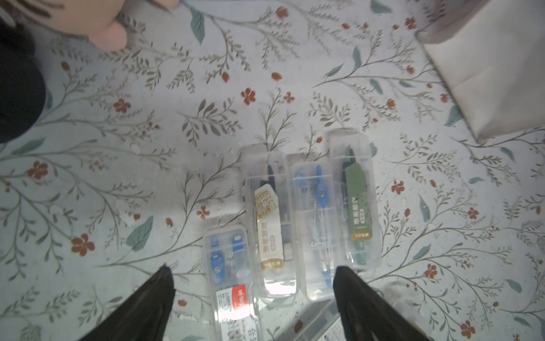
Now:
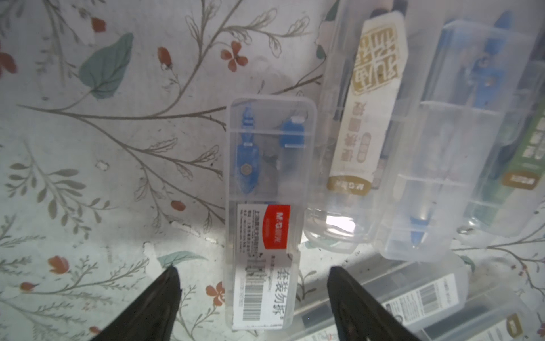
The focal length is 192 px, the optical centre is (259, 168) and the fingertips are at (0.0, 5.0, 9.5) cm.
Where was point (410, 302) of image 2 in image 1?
[338, 330]
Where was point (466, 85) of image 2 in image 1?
[310, 200]
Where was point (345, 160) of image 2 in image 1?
[265, 251]
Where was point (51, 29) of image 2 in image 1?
[114, 224]
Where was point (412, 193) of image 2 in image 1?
[316, 256]
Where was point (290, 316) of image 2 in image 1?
out of view
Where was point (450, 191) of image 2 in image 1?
[333, 250]
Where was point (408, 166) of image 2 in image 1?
[306, 241]
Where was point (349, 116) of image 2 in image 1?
[260, 230]
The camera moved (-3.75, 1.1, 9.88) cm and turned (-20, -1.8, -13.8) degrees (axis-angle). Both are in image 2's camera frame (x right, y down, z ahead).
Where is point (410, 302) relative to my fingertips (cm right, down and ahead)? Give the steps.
In image 1: (338, 330)
Lens distortion: small
Corrected for the turn = (338, 330) rotated by (20, 1.8, 13.8) degrees = (302, 251)
Disparity in x = 302 - 410 = -108 px
Pixels from centre = 302 - 259 = 43 px
Depth = (focal length * move right - pixels from centre * move ahead) / disparity = (192 * (-3.75) - 43 * 9.88) / (-108) = (-720 - 424.84) / (-108) = -1144.84 / (-108) = 10.6 cm
Right of the camera ≈ 8.4 cm
Down from the camera ≈ 7.0 cm
From the fingertips = (right, down, depth) - fingertips = (8.4, 7.0, 10.6) - (0.0, 5.0, 9.5) = (8.4, 2.0, 1.1) cm
Is that point where the fingertips would close? no
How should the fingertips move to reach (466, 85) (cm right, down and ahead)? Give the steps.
In image 1: (310, 200)
Lens distortion: small
Corrected for the turn = (310, 200) rotated by (20, 1.8, 13.8) degrees = (315, 145)
Disparity in x = 315 - 466 = -151 px
Pixels from centre = 315 - 259 = 56 px
Depth = (focal length * move right - pixels from centre * move ahead) / disparity = (192 * (-3.75) - 56 * 9.88) / (-151) = (-720 - 553.28) / (-151) = -1273.28 / (-151) = 8.4 cm
Right of the camera ≈ 9.1 cm
Down from the camera ≈ -3.4 cm
From the fingertips = (right, down, depth) - fingertips = (9.1, -3.4, 8.4) - (0.0, 5.0, 9.5) = (9.1, -8.4, -1.1) cm
Is that point where the fingertips would close? no
